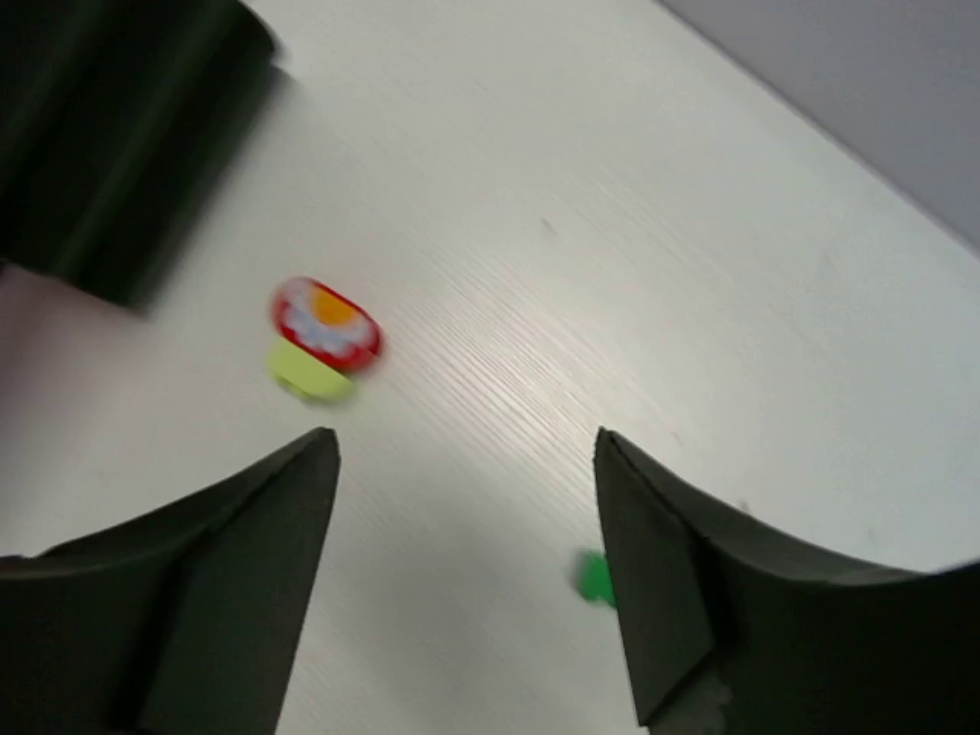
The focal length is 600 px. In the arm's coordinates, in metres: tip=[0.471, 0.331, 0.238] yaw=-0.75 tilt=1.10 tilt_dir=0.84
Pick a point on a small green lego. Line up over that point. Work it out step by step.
Small green lego: at (594, 578)
Where the gripper would land: (494, 479)
Offset right in the picture: about 0.058 m
Offset up in the picture: about -0.054 m
Picture right, in the arm's axes = (cos(yaw), sin(yaw)) = (cos(-0.75), sin(-0.75)) = (0.732, -0.682)
Picture up, in the arm's axes = (-sin(yaw), cos(yaw)) = (0.682, 0.732)
Move = offset right * picture right + offset up * picture up = 0.058 * (0.732, -0.682) + (-0.054) * (0.682, 0.732) = (0.006, -0.079) m
Goal = tip + move = (0.471, 0.331) + (0.006, -0.079) = (0.477, 0.252) m
Distance to move = sqrt(0.006^2 + (-0.079)^2) = 0.079 m
Lined up to begin with (within 0.02 m)? 0.079 >= 0.02, so no
